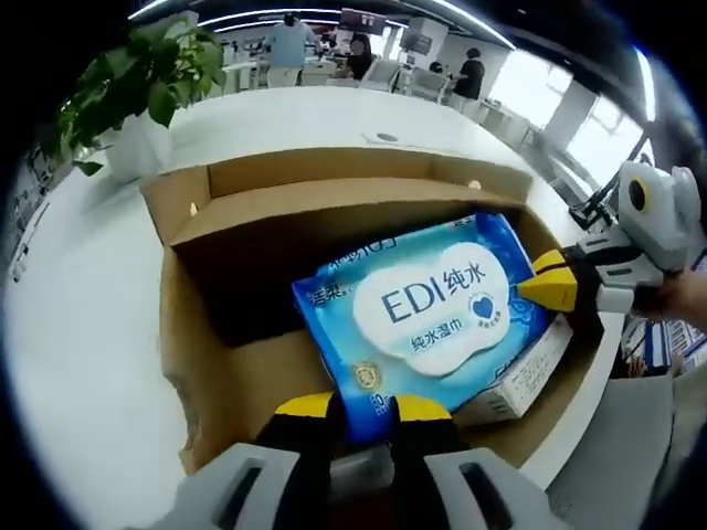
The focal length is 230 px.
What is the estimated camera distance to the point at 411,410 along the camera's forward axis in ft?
0.302

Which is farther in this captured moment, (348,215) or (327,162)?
(327,162)

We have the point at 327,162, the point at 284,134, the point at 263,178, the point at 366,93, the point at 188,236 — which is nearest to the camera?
the point at 188,236

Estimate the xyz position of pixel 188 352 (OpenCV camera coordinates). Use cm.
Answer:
(-7.6, 2.8, 7.7)

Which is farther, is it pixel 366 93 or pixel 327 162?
pixel 366 93

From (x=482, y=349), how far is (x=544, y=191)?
0.712m

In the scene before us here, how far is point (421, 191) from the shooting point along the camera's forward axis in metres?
0.166

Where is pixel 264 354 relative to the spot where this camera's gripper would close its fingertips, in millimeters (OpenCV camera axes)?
(-69, -3, 26)

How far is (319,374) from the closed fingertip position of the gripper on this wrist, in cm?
4.1

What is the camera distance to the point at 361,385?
115 mm

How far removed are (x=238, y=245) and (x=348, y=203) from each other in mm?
62

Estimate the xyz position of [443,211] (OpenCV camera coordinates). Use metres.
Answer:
(0.055, -0.054, 0.151)

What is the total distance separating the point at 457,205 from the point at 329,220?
0.096m

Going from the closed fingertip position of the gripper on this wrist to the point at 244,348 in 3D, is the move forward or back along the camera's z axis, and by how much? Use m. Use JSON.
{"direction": "forward", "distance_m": 0.024}

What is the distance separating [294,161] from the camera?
217mm

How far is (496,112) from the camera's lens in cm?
280.8

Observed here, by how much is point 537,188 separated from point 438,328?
0.688 metres

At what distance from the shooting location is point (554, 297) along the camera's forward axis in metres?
0.124

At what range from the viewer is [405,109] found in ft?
1.904

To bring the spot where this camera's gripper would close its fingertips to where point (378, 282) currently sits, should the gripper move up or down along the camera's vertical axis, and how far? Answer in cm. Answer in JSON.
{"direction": "up", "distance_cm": 5.4}

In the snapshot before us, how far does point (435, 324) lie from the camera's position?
0.425 ft

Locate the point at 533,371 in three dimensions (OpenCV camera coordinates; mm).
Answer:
(111, 55, 117)

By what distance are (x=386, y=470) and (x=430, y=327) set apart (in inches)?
3.52

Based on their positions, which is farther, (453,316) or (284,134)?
(284,134)

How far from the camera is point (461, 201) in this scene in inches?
5.95

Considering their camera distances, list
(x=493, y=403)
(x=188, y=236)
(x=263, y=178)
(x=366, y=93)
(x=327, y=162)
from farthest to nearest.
(x=366, y=93)
(x=327, y=162)
(x=263, y=178)
(x=493, y=403)
(x=188, y=236)

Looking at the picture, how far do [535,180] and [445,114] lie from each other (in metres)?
0.442
